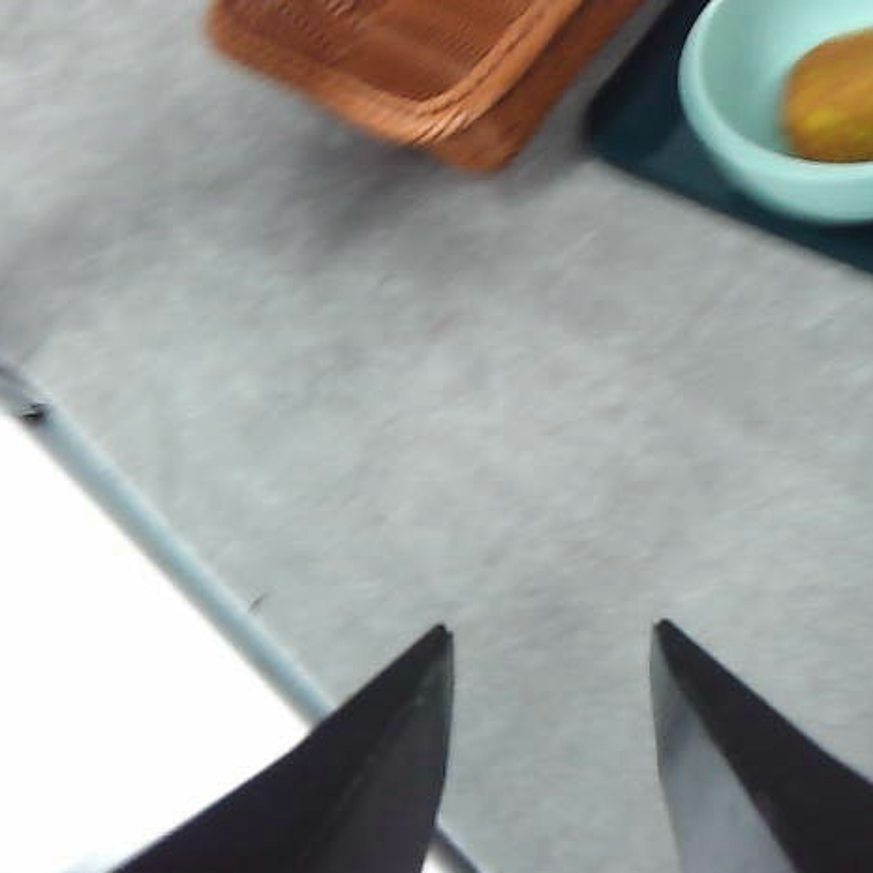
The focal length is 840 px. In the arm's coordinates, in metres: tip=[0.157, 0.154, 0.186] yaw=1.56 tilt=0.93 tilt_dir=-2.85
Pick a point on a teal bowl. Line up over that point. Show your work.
Teal bowl: at (742, 66)
Where the gripper would land: (740, 790)
Gap right in the picture ≈ 0.033 m
Gap up in the picture ≈ 0.256 m
Picture right, in the arm's axes = (cos(yaw), sin(yaw)) = (cos(1.56), sin(1.56)) = (0.011, 1.000)
Picture up, in the arm's axes = (-sin(yaw), cos(yaw)) = (-1.000, 0.011)
Move = gap right × picture right + gap up × picture up = 0.033 × (0.011, 1.000) + 0.256 × (-1.000, 0.011) = (-0.256, 0.036) m
Target = tip + move = (0.157, 0.154) + (-0.256, 0.036) = (-0.099, 0.190) m
Distance to move = √((-0.256)² + 0.036²) = 0.259 m
Lined up already (within 0.02 m)? 0.259 ≥ 0.02, so no
